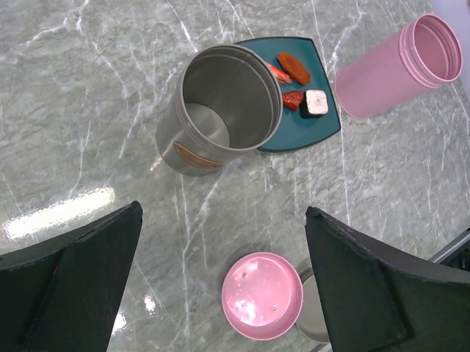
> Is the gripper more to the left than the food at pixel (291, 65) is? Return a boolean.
True
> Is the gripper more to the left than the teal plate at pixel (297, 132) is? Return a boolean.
True
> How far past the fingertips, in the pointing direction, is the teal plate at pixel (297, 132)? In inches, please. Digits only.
10.6
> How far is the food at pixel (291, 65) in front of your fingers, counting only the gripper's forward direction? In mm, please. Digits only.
359
